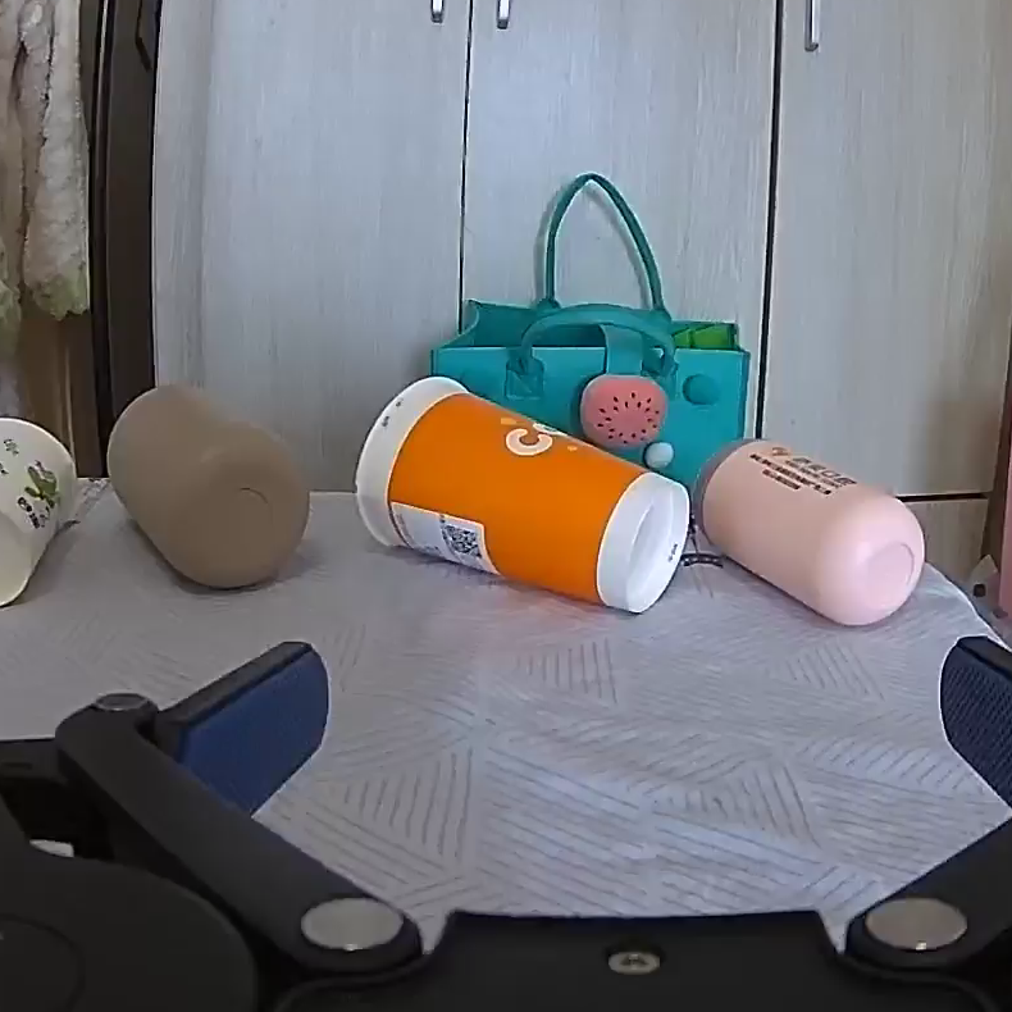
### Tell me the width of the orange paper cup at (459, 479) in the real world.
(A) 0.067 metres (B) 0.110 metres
(A) 0.067 metres

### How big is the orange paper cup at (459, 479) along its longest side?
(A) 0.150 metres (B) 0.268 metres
(A) 0.150 metres

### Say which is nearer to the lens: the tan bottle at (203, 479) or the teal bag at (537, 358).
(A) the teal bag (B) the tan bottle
(B) the tan bottle

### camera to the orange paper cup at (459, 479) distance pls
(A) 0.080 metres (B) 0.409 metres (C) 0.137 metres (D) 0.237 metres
(B) 0.409 metres

